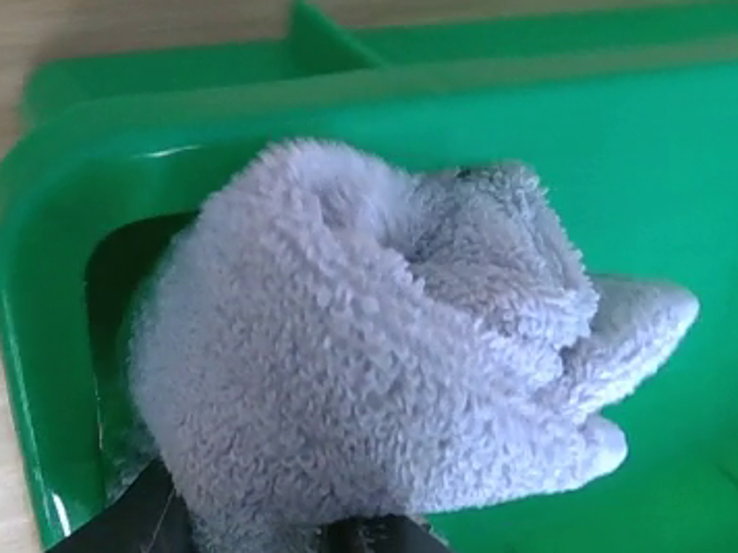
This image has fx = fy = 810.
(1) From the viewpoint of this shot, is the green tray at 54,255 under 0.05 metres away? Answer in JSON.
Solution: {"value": false}
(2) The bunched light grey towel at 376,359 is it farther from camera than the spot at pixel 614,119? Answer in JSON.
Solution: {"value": false}
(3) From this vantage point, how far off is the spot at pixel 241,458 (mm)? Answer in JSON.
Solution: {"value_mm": 104}
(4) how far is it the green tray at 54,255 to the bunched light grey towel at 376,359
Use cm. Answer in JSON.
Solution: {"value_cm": 4.3}
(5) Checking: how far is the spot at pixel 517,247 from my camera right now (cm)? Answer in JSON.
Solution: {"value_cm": 12.1}
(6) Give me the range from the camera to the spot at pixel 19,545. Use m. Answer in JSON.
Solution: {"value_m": 0.211}
